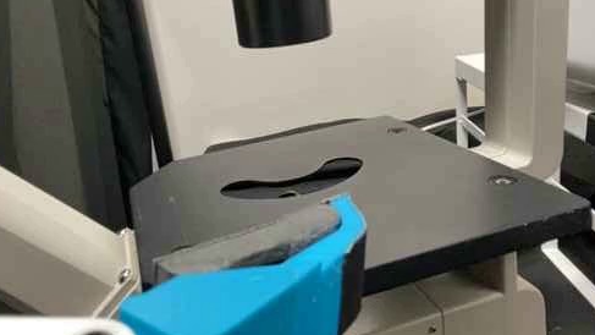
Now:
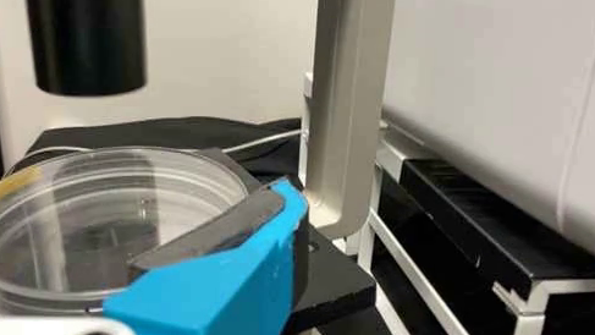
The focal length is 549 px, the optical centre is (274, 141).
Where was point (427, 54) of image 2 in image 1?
out of view
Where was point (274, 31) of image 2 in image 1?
[418, 25]
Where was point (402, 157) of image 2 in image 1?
[587, 112]
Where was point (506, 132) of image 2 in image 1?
out of view
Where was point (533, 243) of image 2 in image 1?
out of view
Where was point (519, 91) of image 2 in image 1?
out of view
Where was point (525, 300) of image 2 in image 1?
out of view
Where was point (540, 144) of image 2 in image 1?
out of view
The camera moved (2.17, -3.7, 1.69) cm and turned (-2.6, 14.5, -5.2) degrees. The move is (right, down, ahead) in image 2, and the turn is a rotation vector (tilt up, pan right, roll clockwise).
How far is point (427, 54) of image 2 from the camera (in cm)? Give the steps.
In image 1: out of view, so can't triangulate
Depth ≈ 40.1 cm
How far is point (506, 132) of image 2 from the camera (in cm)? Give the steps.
In image 1: out of view, so can't triangulate
Depth ≈ 31.9 cm
